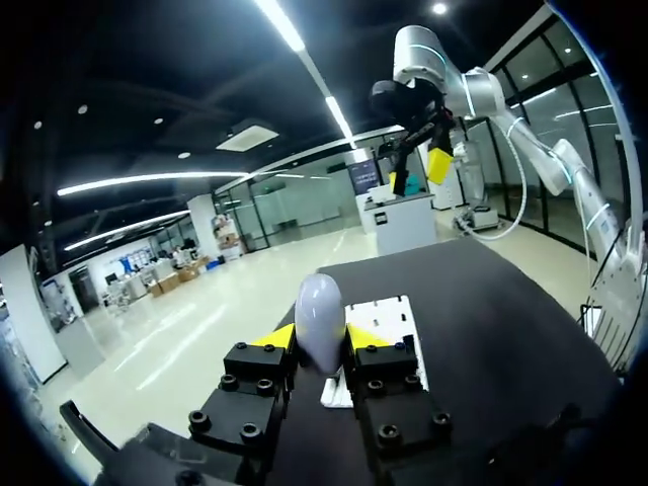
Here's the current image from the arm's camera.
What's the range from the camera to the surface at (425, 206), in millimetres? About 2335 millimetres from the camera.
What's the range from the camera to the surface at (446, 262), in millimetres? About 601 millimetres from the camera.
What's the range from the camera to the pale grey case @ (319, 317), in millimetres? About 95 millimetres from the camera.
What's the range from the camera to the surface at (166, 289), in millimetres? About 4265 millimetres from the camera.
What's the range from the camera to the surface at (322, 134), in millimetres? About 4282 millimetres from the camera.
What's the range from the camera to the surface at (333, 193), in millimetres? About 5010 millimetres from the camera.
